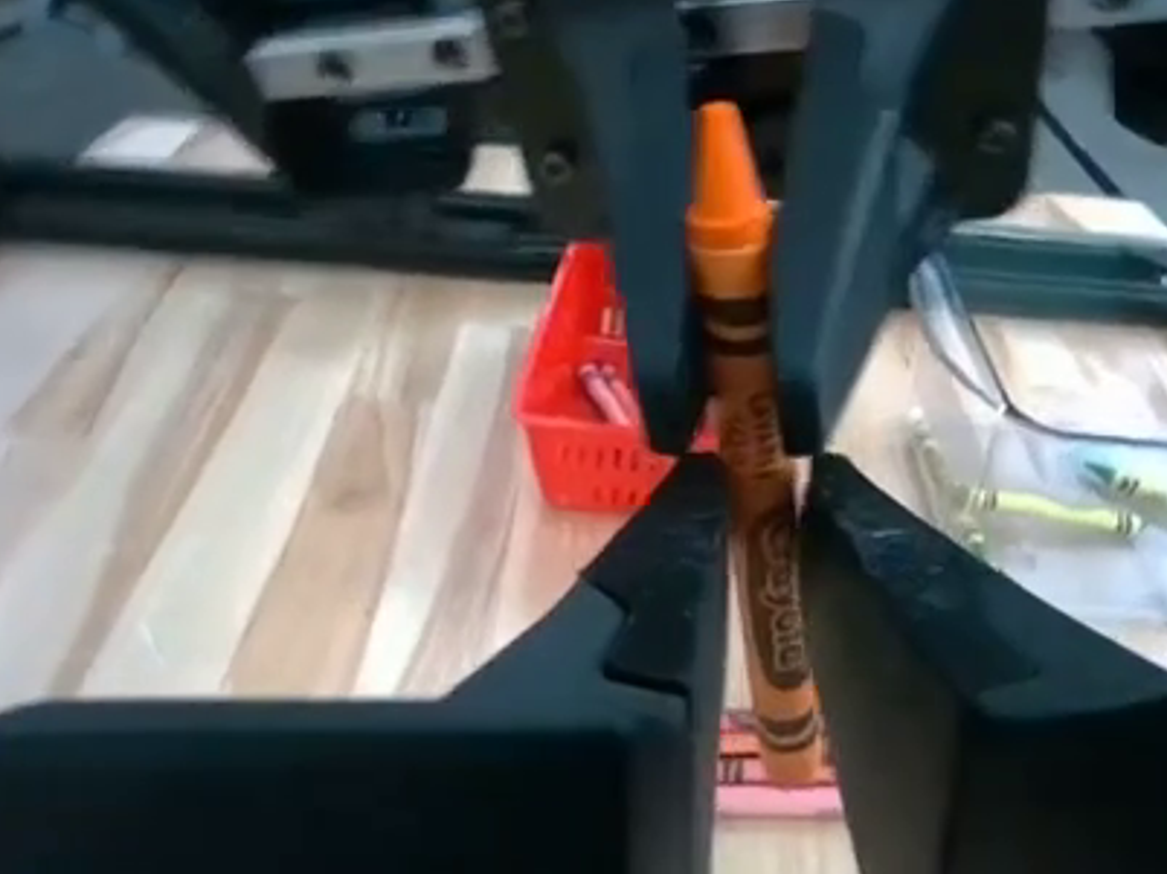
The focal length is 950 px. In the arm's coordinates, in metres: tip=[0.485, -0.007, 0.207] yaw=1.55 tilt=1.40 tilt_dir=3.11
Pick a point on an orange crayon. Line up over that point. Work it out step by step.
Orange crayon: at (733, 213)
Where the gripper would land: (782, 507)
Gap right in the image ≈ -0.011 m
Gap up in the image ≈ -0.003 m
Image right, in the arm's axes = (cos(yaw), sin(yaw)) = (cos(1.55), sin(1.55)) = (0.021, 1.000)
Image up, in the arm's axes = (-sin(yaw), cos(yaw)) = (-1.000, 0.021)
Move = gap right × image right + gap up × image up = -0.011 × (0.021, 1.000) + (-0.003) × (-1.000, 0.021) = (0.003, -0.011) m
Goal = tip + move = (0.485, -0.007) + (0.003, -0.011) = (0.488, -0.018) m
Length of the move = √(0.003² + (-0.011)²) = 0.011 m
Lined up already (within 0.02 m)? 0.011 < 0.02, so yes
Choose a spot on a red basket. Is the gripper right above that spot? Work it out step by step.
Red basket: at (596, 460)
Where the gripper would land: (782, 507)
Gap right in the image ≈ -0.031 m
Gap up in the image ≈ 0.211 m
Image right, in the arm's axes = (cos(yaw), sin(yaw)) = (cos(1.55), sin(1.55)) = (0.021, 1.000)
Image up, in the arm's axes = (-sin(yaw), cos(yaw)) = (-1.000, 0.021)
Move = gap right × image right + gap up × image up = -0.031 × (0.021, 1.000) + 0.211 × (-1.000, 0.021) = (-0.212, -0.027) m
Goal = tip + move = (0.485, -0.007) + (-0.212, -0.027) = (0.273, -0.034) m
Length of the move = √((-0.212)² + (-0.027)²) = 0.214 m
Lined up (within 0.02 m)? 0.214 ≥ 0.02, so no
